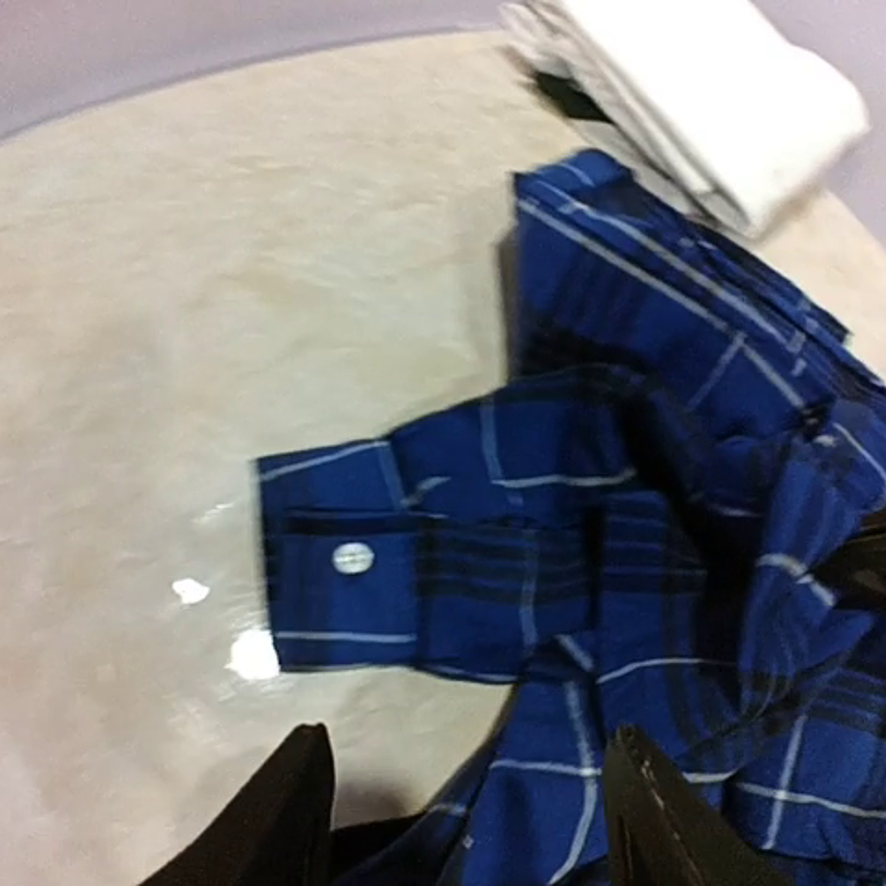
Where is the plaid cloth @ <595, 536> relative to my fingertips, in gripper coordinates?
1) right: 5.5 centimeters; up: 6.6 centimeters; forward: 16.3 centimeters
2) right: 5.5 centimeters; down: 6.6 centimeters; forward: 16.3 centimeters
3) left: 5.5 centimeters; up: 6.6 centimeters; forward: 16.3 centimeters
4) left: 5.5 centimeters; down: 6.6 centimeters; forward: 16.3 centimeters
2) right: 5.5 centimeters; down: 6.6 centimeters; forward: 16.3 centimeters
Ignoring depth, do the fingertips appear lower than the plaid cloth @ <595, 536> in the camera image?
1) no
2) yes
2) yes
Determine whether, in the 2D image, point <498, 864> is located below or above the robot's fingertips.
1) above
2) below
2) below
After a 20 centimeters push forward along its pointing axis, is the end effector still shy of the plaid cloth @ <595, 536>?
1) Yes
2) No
2) No
